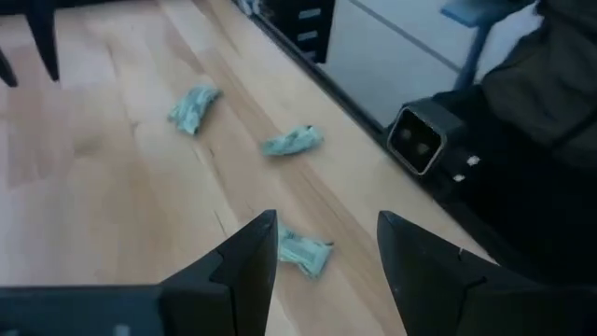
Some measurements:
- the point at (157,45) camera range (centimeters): 35.2
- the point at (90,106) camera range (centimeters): 27.6
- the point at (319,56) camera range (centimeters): 63.5
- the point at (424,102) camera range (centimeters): 23.0
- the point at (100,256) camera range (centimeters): 18.9
